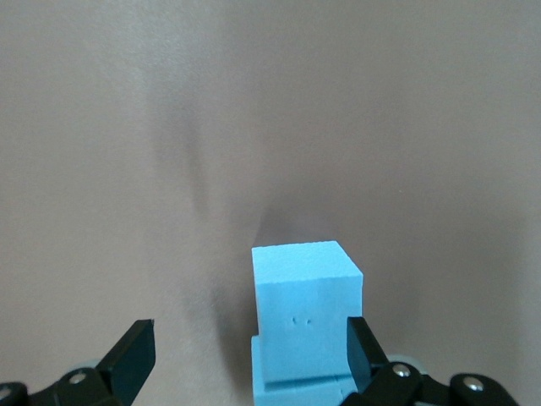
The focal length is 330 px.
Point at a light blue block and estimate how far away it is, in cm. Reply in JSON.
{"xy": [308, 283], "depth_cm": 16.6}
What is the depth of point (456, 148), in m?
0.227
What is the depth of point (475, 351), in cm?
26.3
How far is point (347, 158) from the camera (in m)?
0.223
